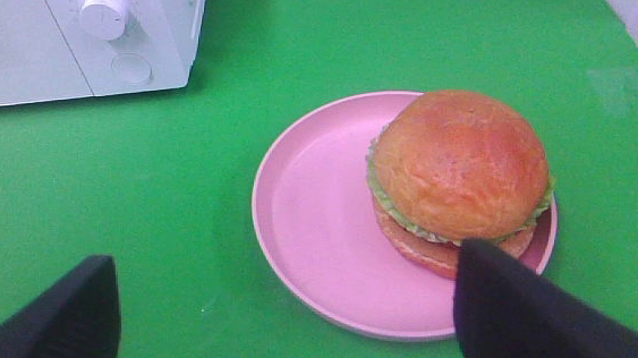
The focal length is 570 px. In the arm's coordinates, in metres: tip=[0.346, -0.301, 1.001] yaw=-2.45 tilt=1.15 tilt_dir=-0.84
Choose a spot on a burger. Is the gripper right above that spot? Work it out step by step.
Burger: at (459, 165)
Going straight down, the gripper lands: below the image
Gap right in the image ≈ 0.096 m
Gap up in the image ≈ 0.152 m
Image right, in the arm's axes = (cos(yaw), sin(yaw)) = (cos(-2.45), sin(-2.45)) = (-0.770, -0.638)
Image up, in the arm's axes = (-sin(yaw), cos(yaw)) = (0.638, -0.770)
Move = gap right × image right + gap up × image up = 0.096 × (-0.770, -0.638) + 0.152 × (0.638, -0.770) = (0.023, -0.178) m
Target = tip + move = (0.346, -0.301) + (0.023, -0.178) = (0.369, -0.479) m
Distance to move = √(0.023² + (-0.178)²) = 0.179 m
Lined up (within 0.02 m)? 0.179 ≥ 0.02, so no
